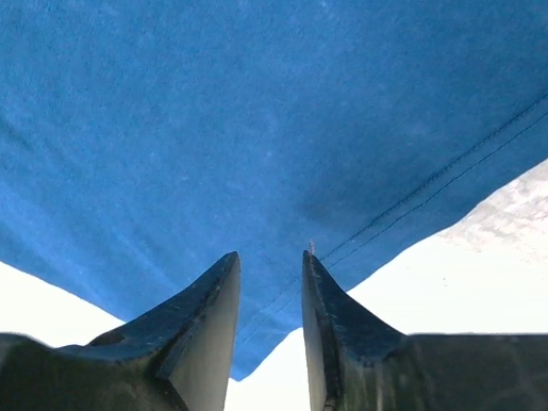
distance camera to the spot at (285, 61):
14.2 centimetres
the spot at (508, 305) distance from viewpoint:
20.5 centimetres
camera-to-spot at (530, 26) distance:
12.5 centimetres
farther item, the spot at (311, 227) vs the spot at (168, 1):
the spot at (311, 227)
